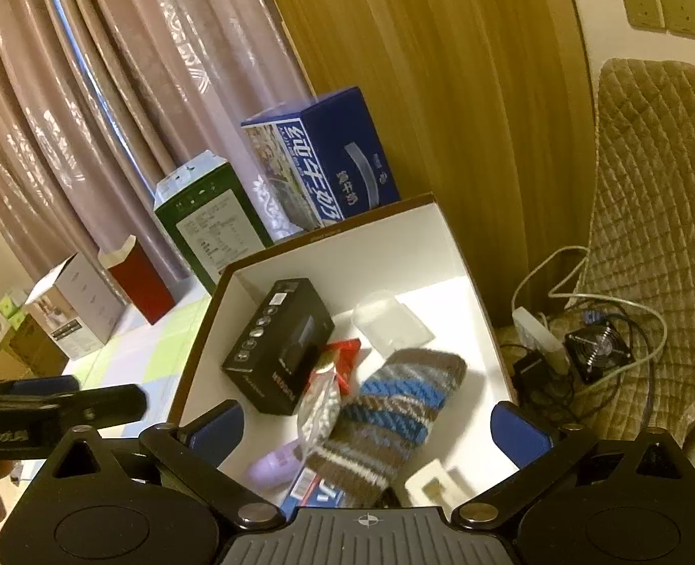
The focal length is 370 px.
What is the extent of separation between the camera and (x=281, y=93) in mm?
1273

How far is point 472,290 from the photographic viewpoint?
27.1 cm

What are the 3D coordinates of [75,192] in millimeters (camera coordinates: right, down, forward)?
(-1208, -427, 1333)

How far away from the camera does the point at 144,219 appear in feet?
4.765

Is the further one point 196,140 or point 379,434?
point 196,140

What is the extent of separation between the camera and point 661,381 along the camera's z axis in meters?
0.454

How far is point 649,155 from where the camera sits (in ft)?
1.303

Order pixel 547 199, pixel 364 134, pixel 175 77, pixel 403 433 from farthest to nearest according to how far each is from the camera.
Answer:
pixel 175 77 → pixel 547 199 → pixel 364 134 → pixel 403 433

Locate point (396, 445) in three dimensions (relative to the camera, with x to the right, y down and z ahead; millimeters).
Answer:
(34, 114, 248)

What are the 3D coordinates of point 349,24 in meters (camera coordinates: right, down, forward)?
(-0.002, -0.401, 0.488)

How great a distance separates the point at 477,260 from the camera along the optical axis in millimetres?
745

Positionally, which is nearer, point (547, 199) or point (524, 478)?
point (524, 478)

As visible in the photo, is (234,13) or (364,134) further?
(234,13)

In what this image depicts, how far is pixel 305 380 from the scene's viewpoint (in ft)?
1.262

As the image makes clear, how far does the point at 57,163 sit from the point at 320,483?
1.753m

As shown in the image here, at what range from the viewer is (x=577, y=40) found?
0.490m

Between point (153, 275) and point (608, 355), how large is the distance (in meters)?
0.845

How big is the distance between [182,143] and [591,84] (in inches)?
53.25

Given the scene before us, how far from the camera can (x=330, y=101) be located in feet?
1.375

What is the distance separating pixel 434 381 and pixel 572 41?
2.151 ft

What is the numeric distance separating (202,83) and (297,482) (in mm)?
1366

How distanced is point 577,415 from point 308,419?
51.2cm

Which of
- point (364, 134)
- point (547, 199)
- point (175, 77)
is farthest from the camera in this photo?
point (175, 77)
